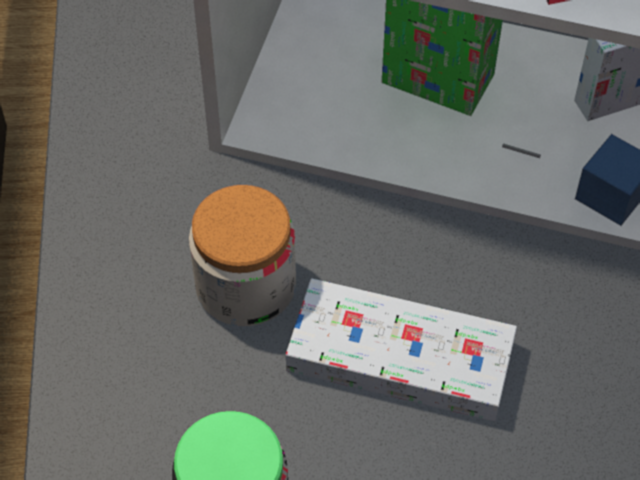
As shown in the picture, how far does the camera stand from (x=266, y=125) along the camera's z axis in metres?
1.30

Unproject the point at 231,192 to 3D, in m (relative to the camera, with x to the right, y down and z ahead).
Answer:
(-0.073, -0.039, 1.155)

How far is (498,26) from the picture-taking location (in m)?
1.26

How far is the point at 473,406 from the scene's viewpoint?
113.3cm

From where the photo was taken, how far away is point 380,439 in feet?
3.73

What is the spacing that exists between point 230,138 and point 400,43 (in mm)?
178

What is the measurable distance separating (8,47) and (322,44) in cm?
115.6

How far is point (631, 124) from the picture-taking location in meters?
1.30

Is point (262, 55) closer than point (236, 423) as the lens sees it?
No

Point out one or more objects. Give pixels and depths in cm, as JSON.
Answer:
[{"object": "jar", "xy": [243, 255], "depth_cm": 112.1}]

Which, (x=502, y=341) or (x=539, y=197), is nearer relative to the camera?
(x=502, y=341)

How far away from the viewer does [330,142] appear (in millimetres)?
1290

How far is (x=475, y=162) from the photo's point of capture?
1277 millimetres

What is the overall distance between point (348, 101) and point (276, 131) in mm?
76

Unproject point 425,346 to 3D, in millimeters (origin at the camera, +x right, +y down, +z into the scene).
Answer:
(87, 87, 1152)

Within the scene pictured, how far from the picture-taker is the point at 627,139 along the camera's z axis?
1292 mm

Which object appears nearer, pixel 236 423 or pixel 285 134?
pixel 236 423

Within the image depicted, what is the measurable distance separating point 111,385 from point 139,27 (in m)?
0.40
